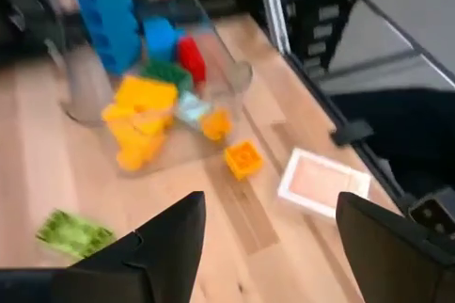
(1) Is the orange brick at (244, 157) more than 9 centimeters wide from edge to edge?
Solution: no
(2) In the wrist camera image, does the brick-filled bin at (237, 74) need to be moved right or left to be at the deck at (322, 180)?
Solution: right
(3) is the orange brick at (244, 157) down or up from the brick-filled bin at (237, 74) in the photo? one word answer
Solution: down
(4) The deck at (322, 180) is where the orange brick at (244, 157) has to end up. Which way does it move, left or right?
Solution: right
